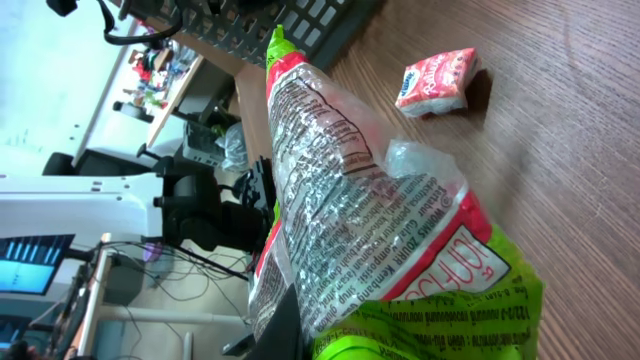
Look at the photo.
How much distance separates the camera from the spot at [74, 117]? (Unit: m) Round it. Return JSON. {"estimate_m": 2.45}
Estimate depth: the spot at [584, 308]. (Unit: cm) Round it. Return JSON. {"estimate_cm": 20}
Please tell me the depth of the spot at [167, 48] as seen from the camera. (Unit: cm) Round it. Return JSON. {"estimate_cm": 196}
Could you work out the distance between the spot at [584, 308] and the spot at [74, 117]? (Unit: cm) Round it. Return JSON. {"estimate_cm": 307}
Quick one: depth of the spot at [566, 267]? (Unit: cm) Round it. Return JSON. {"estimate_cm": 21}
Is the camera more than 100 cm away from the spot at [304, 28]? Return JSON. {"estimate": false}
